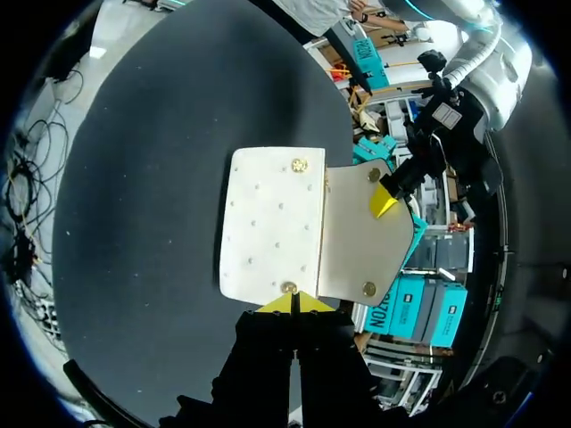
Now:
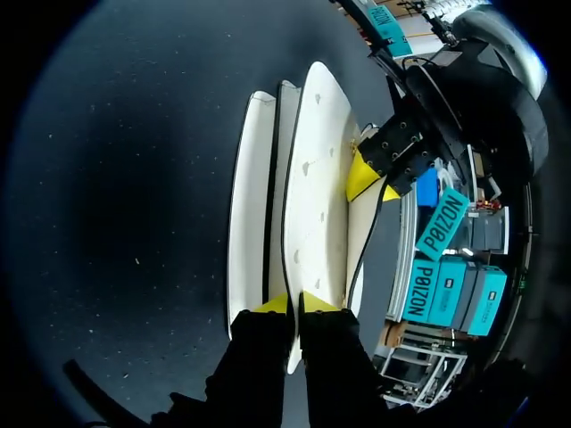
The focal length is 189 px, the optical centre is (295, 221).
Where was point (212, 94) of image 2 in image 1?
[207, 162]
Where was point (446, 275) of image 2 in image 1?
[405, 290]
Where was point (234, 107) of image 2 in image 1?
[217, 170]
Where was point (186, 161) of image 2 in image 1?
[195, 198]
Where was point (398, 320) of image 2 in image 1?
[359, 331]
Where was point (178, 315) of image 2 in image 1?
[183, 270]
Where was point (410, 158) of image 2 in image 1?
moved
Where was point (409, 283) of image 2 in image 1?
hidden
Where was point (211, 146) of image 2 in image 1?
[206, 191]
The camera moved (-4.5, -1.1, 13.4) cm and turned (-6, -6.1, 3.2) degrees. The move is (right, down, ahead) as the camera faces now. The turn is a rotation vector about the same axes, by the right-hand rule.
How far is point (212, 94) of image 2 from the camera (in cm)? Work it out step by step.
Match in image 1: (207, 162)
Lens distortion: too large to triangulate
Estimated depth ≈ 9.8 cm
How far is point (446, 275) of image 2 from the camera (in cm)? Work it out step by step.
Match in image 1: (405, 290)
Lens distortion: too large to triangulate
Estimated depth ≈ 69.6 cm
